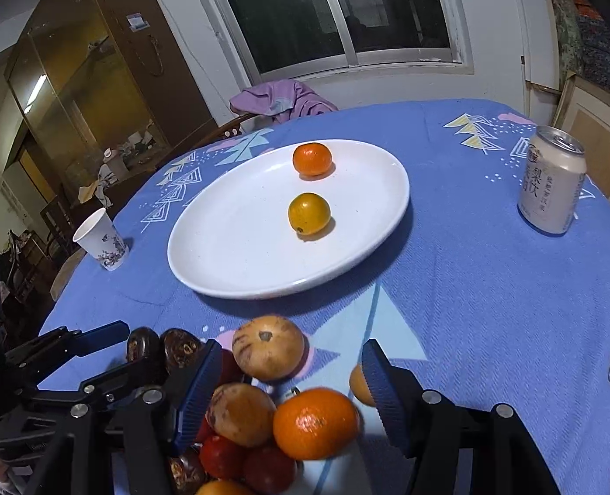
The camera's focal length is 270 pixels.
[INFO] which nearer the brown fruit at (241,414) or the point at (107,142): brown fruit at (241,414)
[INFO] greater camera distance (the point at (420,349), the point at (233,145)): point at (233,145)
[INFO] depth reading for the point at (299,299) (millimetres): 215
[INFO] Euclidean distance the point at (107,142) to the brown fruit at (241,414) (millimetres): 1817
[INFO] distance from camera to the point at (335,73) (millimetres): 1135
